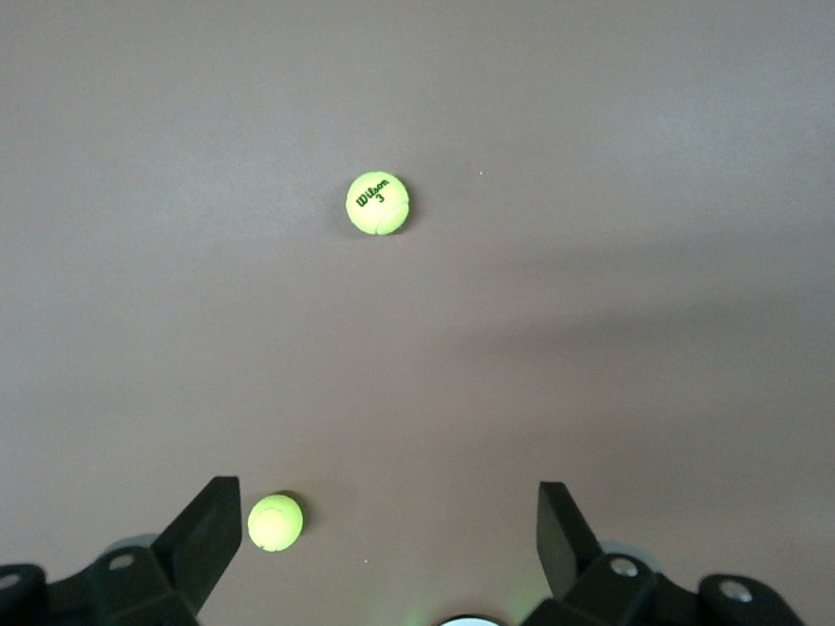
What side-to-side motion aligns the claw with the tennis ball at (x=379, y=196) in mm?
35 left
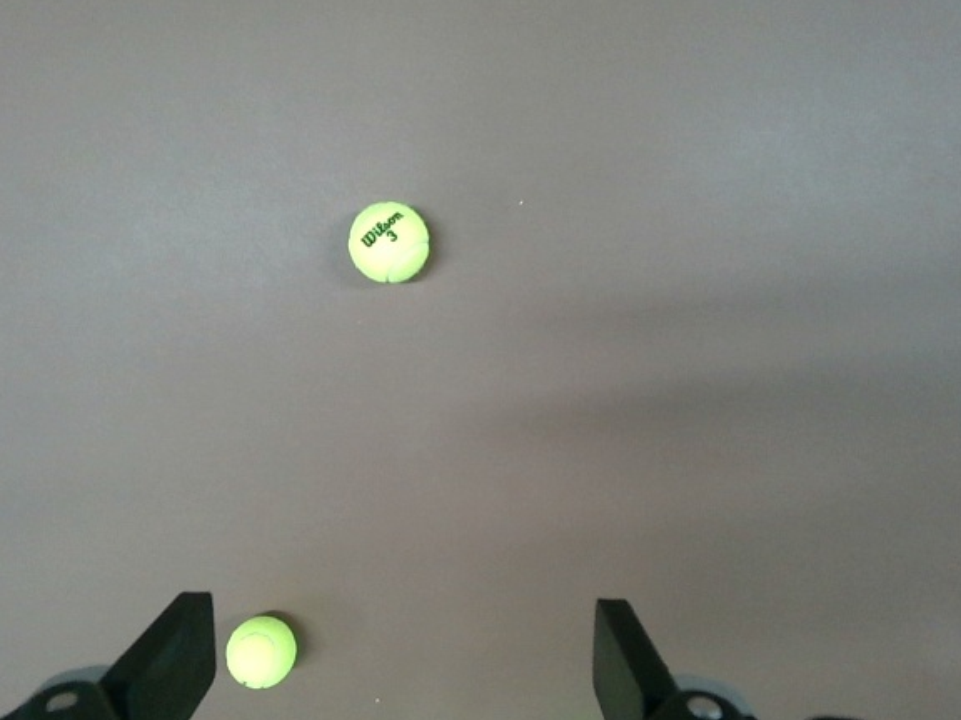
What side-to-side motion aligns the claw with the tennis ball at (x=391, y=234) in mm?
35 left
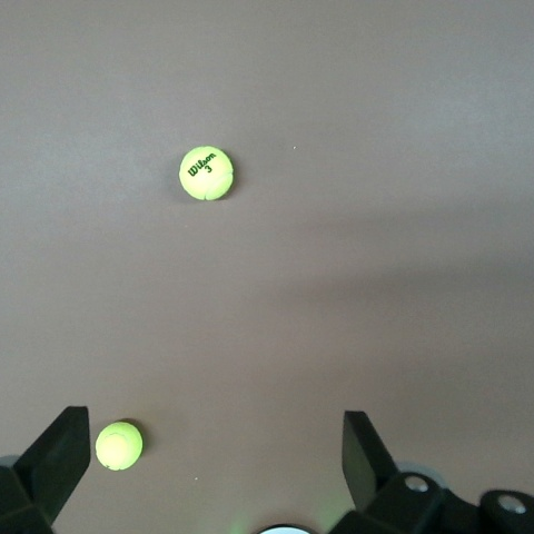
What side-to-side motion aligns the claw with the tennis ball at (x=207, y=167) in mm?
35 left
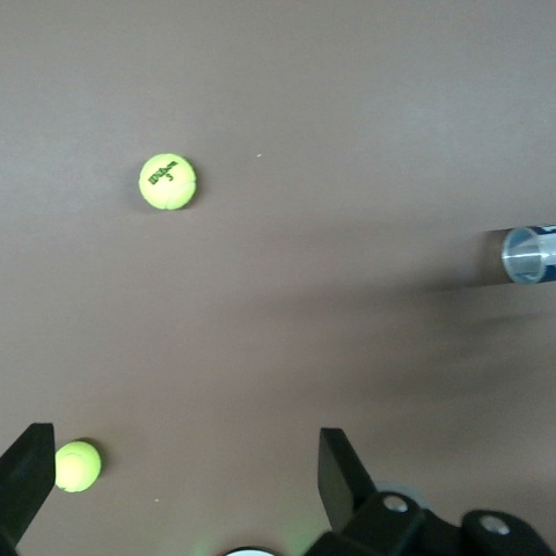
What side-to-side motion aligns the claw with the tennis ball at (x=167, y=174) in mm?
48 left
